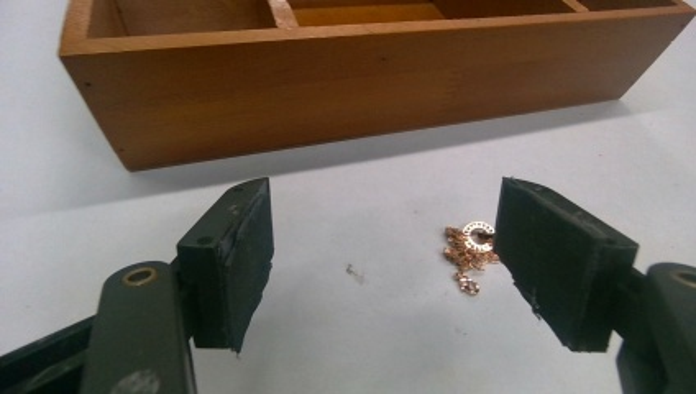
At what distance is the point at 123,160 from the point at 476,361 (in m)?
0.141

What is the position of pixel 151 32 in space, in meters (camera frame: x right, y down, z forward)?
(-0.085, -0.072, 0.154)

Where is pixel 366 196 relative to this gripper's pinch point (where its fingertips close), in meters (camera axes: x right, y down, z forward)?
(-0.002, -0.007, 0.031)

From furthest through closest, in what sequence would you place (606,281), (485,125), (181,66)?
1. (485,125)
2. (181,66)
3. (606,281)

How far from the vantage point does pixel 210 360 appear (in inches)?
3.97

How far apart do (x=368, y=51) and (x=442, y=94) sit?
46mm

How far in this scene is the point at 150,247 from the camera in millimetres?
120

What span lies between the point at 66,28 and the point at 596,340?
0.156 meters

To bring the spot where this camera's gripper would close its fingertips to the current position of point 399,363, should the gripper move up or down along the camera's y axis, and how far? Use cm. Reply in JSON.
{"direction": "down", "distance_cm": 4.3}

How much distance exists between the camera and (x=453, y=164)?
6.25 inches

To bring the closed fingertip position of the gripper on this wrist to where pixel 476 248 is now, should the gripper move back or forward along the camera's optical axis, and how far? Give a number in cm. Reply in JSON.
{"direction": "forward", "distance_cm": 2.0}

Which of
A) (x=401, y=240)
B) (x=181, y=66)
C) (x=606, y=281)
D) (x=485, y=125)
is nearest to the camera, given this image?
(x=606, y=281)

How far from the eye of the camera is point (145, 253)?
0.118 metres

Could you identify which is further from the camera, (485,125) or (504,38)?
(485,125)

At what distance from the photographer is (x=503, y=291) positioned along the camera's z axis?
0.123 m

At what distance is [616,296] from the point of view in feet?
0.212

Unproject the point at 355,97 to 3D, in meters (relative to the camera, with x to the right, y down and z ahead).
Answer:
(0.004, -0.039, 0.142)

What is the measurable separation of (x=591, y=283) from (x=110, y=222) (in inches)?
5.55

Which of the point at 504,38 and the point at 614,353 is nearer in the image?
the point at 614,353

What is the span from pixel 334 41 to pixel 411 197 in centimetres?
6.6

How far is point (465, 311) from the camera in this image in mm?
118

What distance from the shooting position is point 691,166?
0.576 feet

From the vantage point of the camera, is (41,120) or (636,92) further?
(636,92)

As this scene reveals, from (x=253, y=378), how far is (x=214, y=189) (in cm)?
7.0

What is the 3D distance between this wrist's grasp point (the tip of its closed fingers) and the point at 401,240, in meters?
0.024

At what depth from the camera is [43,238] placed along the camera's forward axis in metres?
0.118

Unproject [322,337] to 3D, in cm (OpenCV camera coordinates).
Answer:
(-0.7, 4.3, 10.8)
